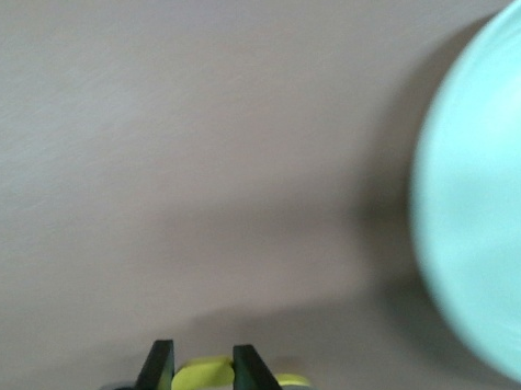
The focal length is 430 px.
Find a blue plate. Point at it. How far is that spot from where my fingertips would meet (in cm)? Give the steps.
Where the fingertips would meet: pixel (209, 366), depth ≈ 16.4 cm
Blue plate: pixel (499, 187), depth ≈ 20.6 cm
Ahead = object depth - fingertip depth = 20.6 - 16.4 = 4.2 cm
Right of the fingertips ≈ 13.9 cm
Down from the fingertips ≈ -7.2 cm
Straight-line distance = sqrt(ahead^2 + right^2 + down^2) = sqrt(4.2^2 + 13.9^2 + (-7.2)^2) = 16.2 cm
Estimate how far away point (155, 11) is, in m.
0.194
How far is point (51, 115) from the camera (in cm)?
19.6
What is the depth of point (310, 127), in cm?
20.3
